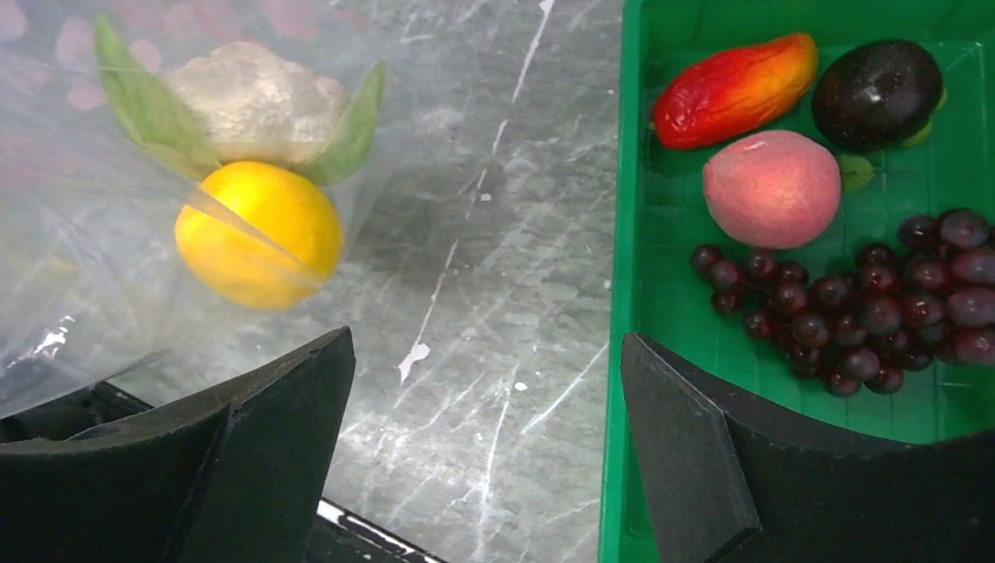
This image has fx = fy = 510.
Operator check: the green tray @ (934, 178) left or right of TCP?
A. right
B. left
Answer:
A. right
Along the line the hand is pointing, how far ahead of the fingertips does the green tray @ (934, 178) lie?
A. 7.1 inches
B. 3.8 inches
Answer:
A. 7.1 inches
